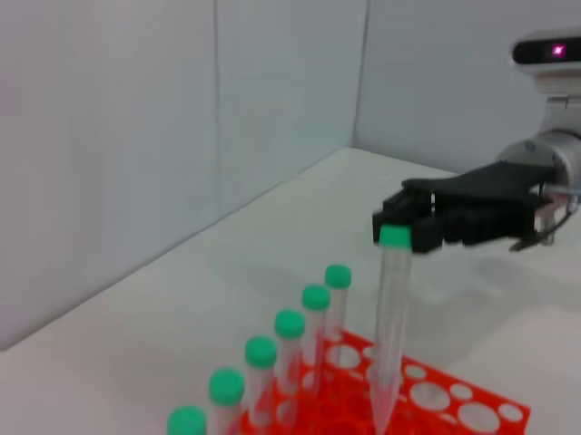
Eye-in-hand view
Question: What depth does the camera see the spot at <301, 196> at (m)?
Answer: 0.821 m

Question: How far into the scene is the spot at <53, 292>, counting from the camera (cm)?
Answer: 54.7 cm

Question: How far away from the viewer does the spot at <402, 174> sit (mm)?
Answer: 910 mm

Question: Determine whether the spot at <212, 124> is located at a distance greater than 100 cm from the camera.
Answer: no

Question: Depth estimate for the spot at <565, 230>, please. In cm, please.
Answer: 77.2 cm

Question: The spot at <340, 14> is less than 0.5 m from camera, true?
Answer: no

